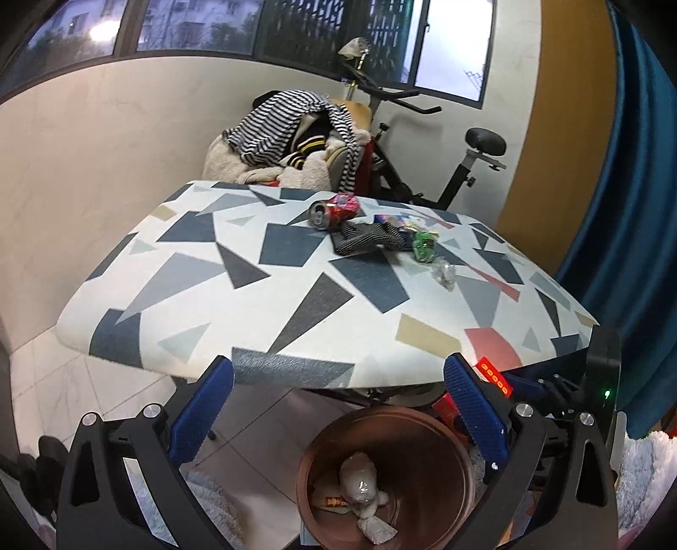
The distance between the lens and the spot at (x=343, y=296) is 12.9 inches.
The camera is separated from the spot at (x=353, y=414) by 13.8 inches.
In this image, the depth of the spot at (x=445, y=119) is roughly 46.2 inches.
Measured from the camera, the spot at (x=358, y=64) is 52.0 inches away.
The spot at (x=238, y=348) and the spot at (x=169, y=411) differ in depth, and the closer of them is the spot at (x=169, y=411).
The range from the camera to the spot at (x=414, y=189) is 57.4 inches.
